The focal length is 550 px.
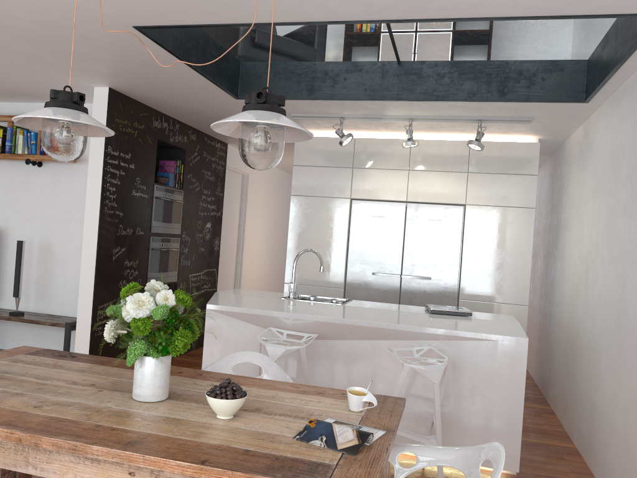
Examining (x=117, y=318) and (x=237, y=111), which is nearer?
(x=117, y=318)

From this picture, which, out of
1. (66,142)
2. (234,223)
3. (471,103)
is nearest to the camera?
(66,142)

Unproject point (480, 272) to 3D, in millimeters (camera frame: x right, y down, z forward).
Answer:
(1548, 318, 5268)

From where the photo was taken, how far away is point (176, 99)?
4.79 meters

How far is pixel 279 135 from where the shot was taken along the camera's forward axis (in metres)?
1.95

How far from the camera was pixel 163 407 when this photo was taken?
6.44 ft

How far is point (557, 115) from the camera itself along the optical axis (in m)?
4.40

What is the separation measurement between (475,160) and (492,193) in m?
0.35

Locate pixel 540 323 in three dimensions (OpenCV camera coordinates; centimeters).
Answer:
(241, 92, 597)

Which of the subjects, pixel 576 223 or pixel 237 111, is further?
pixel 237 111

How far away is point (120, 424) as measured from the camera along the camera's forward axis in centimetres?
176

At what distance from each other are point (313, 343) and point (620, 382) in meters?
1.87

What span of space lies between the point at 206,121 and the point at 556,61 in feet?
10.9

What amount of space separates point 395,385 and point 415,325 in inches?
16.5

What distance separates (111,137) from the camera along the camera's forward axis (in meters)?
4.61

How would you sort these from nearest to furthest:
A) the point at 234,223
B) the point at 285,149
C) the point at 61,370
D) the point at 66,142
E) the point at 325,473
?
the point at 325,473
the point at 66,142
the point at 61,370
the point at 285,149
the point at 234,223

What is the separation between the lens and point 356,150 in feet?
18.3

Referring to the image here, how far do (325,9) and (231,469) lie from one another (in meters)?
2.16

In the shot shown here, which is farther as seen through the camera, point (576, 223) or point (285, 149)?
point (285, 149)

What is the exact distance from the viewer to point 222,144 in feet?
22.2

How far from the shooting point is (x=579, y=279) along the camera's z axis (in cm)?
433

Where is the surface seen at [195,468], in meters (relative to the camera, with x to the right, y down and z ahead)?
(-0.34, 0.63, 1.50)

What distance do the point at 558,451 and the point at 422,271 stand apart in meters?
2.03
